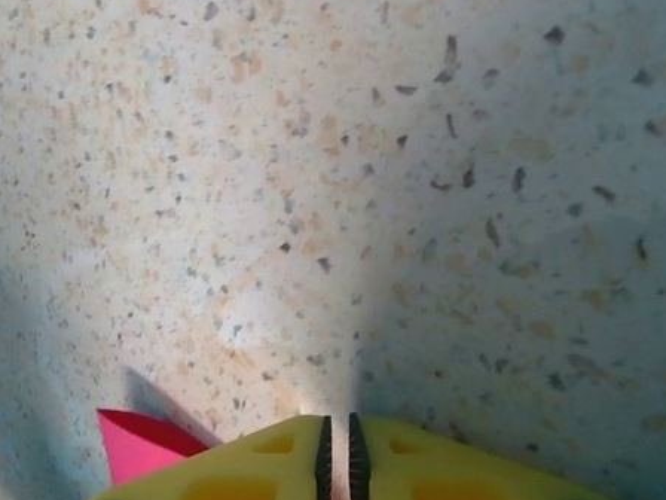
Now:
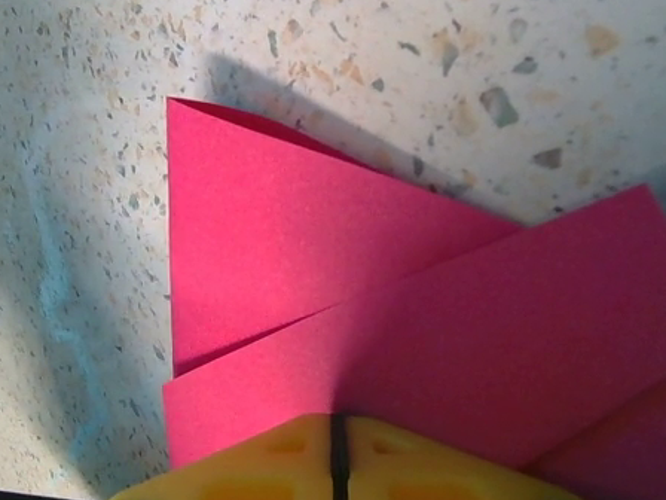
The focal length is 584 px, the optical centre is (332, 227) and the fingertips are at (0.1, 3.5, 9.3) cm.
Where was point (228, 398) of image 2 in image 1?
out of view
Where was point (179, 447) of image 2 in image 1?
out of view
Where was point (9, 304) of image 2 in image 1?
out of view
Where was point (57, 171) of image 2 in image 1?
[38, 421]
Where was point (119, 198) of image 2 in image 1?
[78, 448]
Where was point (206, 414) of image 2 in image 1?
out of view
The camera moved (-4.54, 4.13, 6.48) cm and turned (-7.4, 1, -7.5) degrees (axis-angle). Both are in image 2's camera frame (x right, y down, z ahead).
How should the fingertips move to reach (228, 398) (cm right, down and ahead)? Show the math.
Same point in image 1: out of view, so can't triangulate
Estimated depth ≈ 10.4 cm
Right of the camera = (x - centre x) · depth / focal length = (228 - 332) · 10.4 / 584 = -1.9 cm
Down from the camera = (y - centre y) · depth / focal length = (398 - 227) · 10.4 / 584 = 3.0 cm
From the fingertips = (right, down, depth) - fingertips = (-1.9, 3.0, 10.4) - (0.1, 3.5, 9.3) = (-2.0, -0.5, 1.1) cm
Would closing now pinch that exact spot? maybe
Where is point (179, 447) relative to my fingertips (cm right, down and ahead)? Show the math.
Same point in image 1: out of view, so can't triangulate
Estimated depth ≈ 12.1 cm
Right of the camera = (x - centre x) · depth / focal length = (179 - 332) · 12.1 / 584 = -3.2 cm
Down from the camera = (y - centre y) · depth / focal length = (447 - 227) · 12.1 / 584 = 4.6 cm
From the fingertips = (right, down, depth) - fingertips = (-3.2, 4.6, 12.1) - (0.1, 3.5, 9.3) = (-3.3, 1.1, 2.8) cm
Would closing now pinch that exact spot? no
